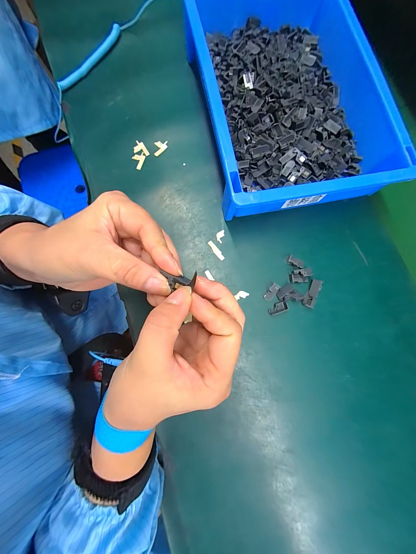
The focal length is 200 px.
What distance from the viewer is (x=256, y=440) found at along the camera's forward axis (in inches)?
8.95

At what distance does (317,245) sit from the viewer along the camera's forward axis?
257 mm

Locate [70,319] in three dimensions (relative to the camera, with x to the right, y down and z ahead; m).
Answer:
(-0.186, 0.057, 0.288)

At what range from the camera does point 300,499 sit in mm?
220

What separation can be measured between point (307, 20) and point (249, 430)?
54.4 centimetres

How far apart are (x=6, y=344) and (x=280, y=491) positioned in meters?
0.300

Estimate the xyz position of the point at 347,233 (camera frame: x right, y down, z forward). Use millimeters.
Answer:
(181, -57, 256)

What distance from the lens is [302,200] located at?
23.6 cm

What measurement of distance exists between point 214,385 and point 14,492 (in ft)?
0.538

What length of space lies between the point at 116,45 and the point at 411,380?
601 mm

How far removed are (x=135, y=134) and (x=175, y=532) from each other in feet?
1.530

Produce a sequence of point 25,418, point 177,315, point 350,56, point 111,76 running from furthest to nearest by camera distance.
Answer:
point 111,76 > point 350,56 > point 25,418 > point 177,315

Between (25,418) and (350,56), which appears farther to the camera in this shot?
(350,56)

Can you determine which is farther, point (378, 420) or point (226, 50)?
point (226, 50)

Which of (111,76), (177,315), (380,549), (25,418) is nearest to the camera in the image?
(177,315)

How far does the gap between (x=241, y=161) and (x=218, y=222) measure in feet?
0.253

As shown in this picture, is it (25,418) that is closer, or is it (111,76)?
(25,418)

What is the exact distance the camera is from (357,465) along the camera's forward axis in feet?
0.726

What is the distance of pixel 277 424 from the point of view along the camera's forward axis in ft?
0.750

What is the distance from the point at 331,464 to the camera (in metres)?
0.223

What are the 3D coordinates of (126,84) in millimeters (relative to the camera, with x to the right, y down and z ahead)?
(-121, -290, 297)

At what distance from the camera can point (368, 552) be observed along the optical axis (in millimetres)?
214

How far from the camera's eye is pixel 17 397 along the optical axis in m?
0.174
